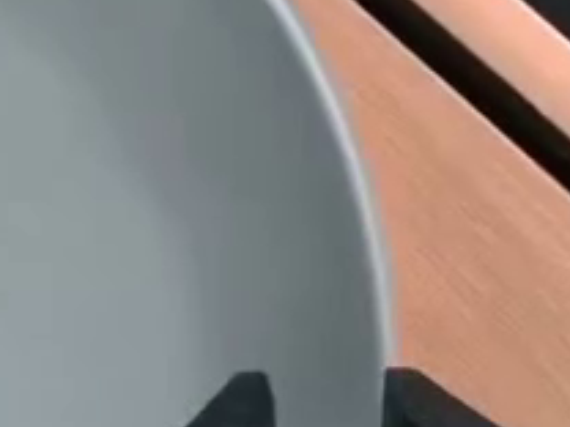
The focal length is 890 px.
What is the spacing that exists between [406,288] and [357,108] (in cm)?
3.6

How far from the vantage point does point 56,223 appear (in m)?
0.161

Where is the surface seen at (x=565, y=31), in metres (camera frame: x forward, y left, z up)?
(0.632, -0.194, 0.126)

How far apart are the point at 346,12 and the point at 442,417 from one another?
101 mm

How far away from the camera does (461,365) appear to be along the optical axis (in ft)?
0.553

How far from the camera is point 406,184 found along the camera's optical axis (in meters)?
0.170

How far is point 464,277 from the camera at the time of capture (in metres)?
0.168

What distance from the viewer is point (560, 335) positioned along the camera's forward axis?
0.165 meters

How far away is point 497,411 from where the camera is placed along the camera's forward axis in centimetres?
16.7

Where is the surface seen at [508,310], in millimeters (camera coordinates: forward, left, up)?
(167, -41, -18)

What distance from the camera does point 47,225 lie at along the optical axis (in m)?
0.162

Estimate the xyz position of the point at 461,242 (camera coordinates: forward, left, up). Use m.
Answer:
(0.168, -0.033, -0.006)

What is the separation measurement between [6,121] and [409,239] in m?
0.078

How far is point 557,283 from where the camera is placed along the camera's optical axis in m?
0.165

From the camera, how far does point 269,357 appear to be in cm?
13.9
